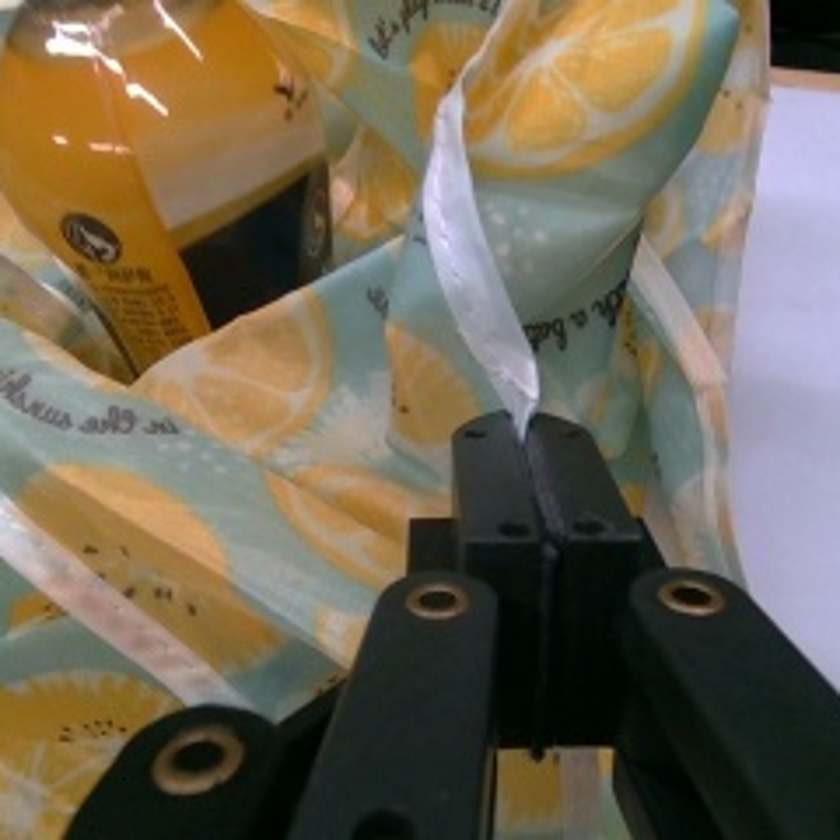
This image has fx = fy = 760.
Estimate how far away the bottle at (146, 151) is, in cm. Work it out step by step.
Real size ≈ 5.3 cm
Opposite edges: (22, 219), (299, 70)
Apparent size = √((299 − 22)² + (219 − 70)²) = 315 px
Depth = focal length × real size / apparent size = 760 × 5.3 / 315 = 12.8 cm
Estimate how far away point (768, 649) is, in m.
0.062
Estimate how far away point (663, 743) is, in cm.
7.0
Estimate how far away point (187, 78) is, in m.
0.121
